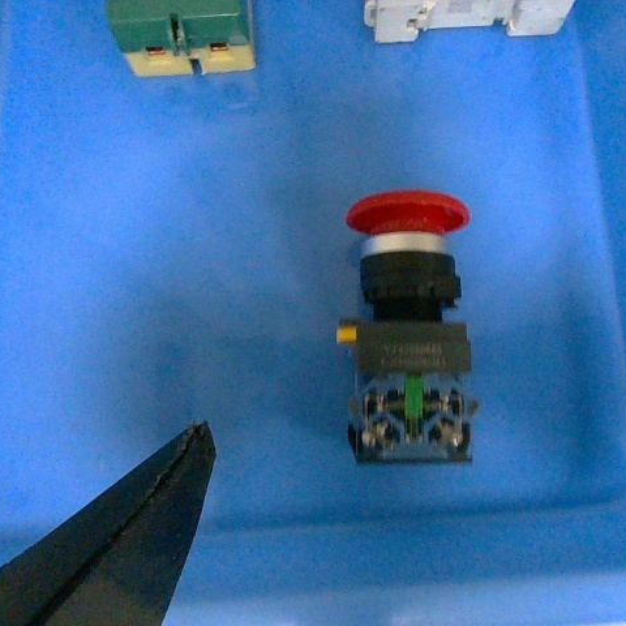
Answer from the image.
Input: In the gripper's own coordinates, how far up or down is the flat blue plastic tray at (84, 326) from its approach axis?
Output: Down 0.8 inches
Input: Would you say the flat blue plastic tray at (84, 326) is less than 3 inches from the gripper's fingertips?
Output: No
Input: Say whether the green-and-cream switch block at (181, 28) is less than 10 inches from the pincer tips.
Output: Yes
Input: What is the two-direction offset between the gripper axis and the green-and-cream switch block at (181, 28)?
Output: Left 2.7 inches; up 2.7 inches
